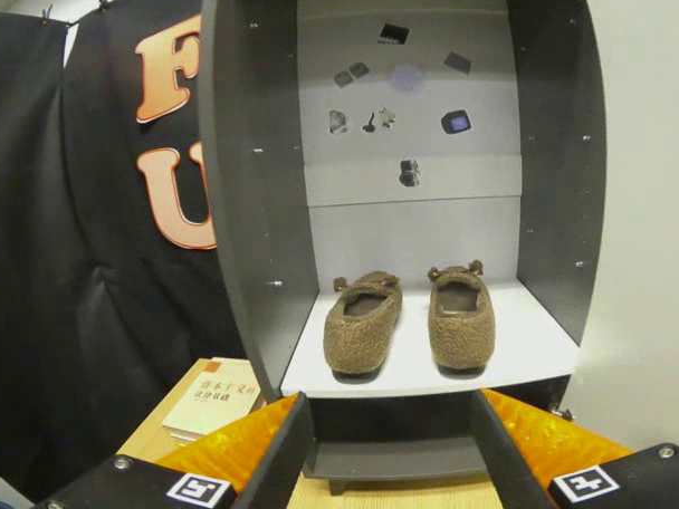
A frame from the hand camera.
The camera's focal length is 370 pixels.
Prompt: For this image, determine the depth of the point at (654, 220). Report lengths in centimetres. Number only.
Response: 20

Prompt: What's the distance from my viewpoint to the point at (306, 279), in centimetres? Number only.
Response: 54

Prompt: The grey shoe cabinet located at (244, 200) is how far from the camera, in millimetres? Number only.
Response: 336

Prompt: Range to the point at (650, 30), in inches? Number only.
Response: 6

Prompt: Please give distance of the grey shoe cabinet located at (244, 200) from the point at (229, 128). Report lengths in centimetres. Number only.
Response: 8

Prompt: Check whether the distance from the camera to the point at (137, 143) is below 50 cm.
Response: No.

